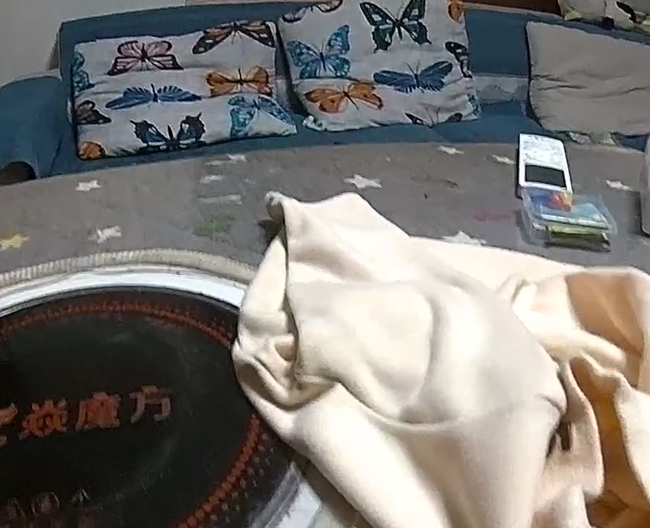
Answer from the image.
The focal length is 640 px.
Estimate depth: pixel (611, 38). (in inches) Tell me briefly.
Looks like 83.9 in.

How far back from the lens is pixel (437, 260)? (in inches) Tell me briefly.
I'd estimate 14.4 in.

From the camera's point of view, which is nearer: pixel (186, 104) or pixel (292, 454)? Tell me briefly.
Pixel (292, 454) is nearer the lens.

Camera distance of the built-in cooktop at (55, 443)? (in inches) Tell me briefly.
Close to 10.1 in.

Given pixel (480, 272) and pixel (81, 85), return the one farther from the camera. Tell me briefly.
pixel (81, 85)

